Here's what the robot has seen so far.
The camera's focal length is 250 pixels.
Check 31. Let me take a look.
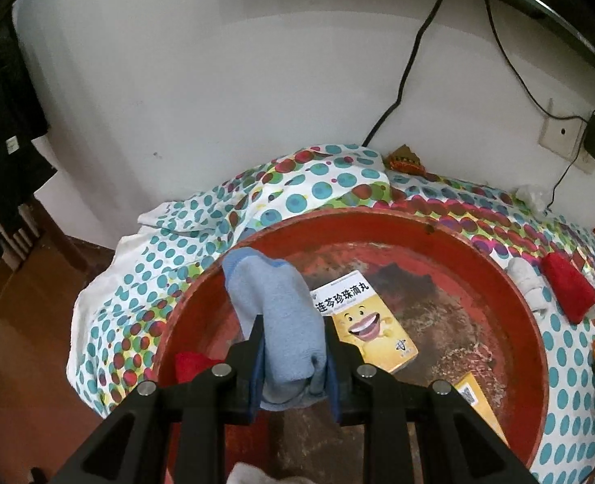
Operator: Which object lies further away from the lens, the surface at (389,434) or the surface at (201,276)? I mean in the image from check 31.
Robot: The surface at (201,276).
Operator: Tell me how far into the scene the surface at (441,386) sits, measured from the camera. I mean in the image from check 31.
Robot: Approximately 6.0cm.
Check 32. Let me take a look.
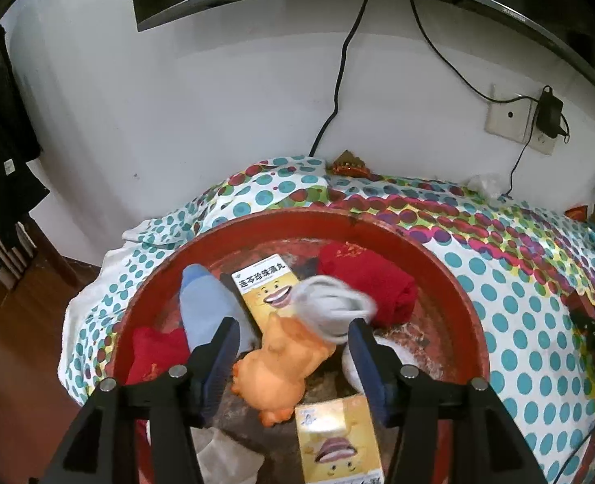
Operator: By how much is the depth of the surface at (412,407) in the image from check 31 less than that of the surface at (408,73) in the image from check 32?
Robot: 19.0cm.
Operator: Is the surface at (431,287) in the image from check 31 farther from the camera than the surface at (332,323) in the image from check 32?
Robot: Yes.
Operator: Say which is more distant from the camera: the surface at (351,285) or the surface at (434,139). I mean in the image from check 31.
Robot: The surface at (434,139).
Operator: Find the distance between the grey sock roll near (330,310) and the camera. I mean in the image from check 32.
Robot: Approximately 13.6cm.
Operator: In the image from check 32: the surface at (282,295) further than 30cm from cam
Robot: No.
